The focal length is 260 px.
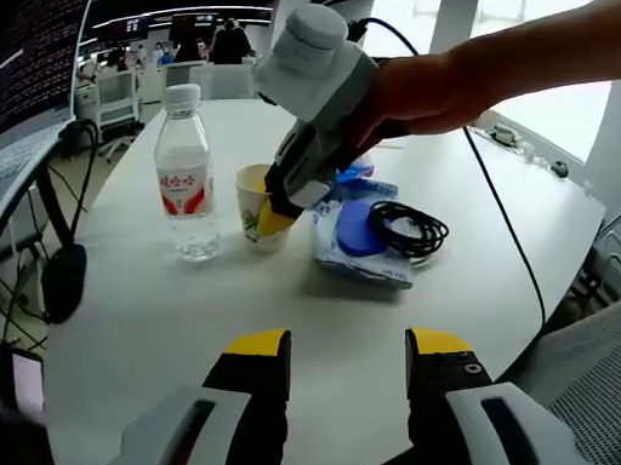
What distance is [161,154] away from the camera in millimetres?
183

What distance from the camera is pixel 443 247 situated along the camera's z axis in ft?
1.083

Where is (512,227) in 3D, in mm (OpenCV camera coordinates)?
(407, -6, 403)

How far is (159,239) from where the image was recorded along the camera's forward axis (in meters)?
0.279

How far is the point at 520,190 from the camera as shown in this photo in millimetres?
596

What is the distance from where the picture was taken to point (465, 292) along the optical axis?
263 millimetres

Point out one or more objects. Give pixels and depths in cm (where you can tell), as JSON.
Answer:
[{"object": "round white tabletop", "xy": [171, 332], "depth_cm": 19.2}, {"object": "cream paper cup", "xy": [257, 207], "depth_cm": 23.9}, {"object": "clear plastic water bottle", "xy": [187, 173]}]

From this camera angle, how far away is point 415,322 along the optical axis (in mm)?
229

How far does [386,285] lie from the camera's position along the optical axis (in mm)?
267

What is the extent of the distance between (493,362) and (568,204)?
97.2 cm

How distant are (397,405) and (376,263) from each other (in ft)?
0.527

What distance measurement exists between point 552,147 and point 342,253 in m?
2.653

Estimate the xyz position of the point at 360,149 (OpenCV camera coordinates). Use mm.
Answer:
(41, -70, 204)

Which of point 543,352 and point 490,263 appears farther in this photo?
point 490,263

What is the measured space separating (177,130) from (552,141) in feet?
9.351

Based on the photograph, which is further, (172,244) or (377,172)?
(377,172)

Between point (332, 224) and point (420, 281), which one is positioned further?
point (332, 224)

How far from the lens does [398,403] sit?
0.535 ft
